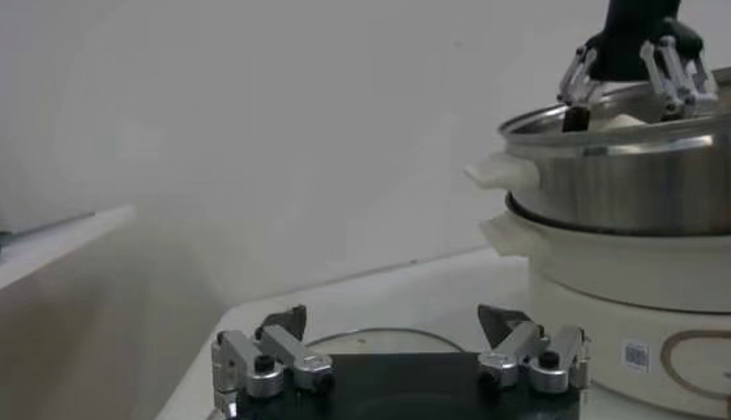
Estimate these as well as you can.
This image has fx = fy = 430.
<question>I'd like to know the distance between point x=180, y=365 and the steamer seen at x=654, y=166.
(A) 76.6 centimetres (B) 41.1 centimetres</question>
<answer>A</answer>
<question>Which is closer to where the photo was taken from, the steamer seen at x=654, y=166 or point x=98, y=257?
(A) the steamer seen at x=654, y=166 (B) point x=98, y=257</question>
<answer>A</answer>
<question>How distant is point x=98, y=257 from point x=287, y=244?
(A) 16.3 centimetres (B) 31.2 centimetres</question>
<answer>B</answer>
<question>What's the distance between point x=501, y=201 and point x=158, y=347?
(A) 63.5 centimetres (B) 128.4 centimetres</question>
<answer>A</answer>
